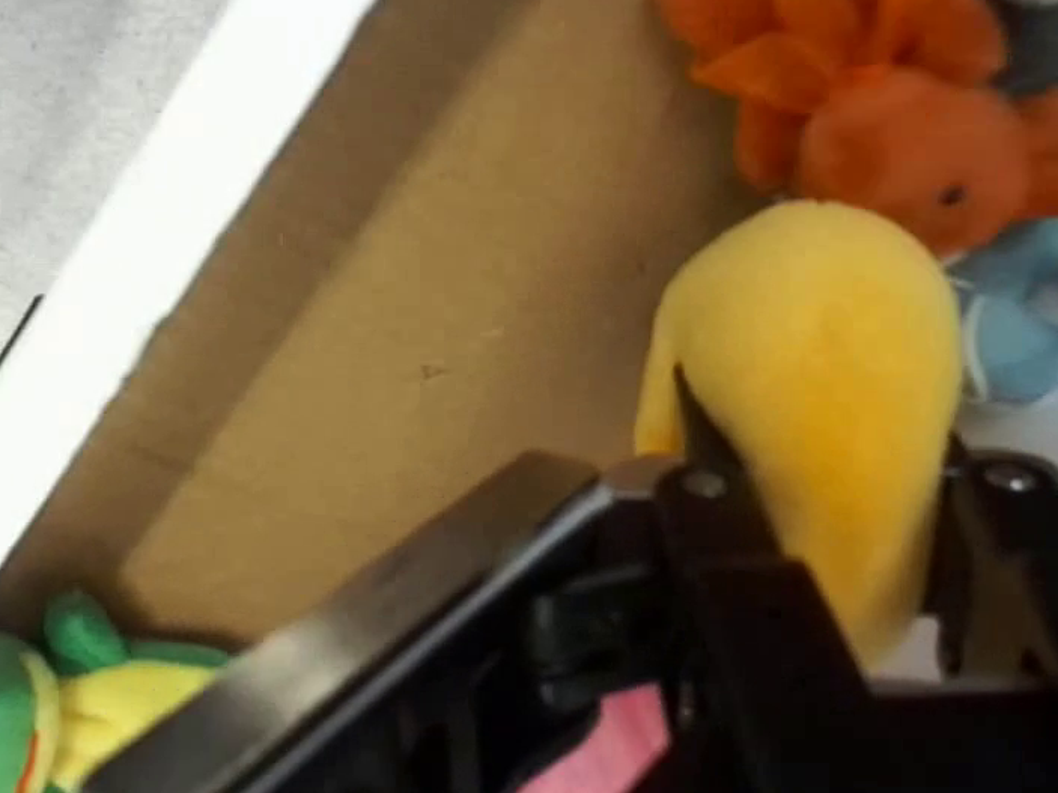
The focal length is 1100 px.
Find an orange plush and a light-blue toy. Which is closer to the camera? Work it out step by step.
Orange plush: at (826, 11), depth ≈ 17.7 cm
Light-blue toy: at (1054, 289), depth ≈ 20.2 cm
Compare the depths: 17.7 < 20.2
Answer: orange plush
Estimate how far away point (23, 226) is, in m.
0.731
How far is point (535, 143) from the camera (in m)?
0.204
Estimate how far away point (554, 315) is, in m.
0.225
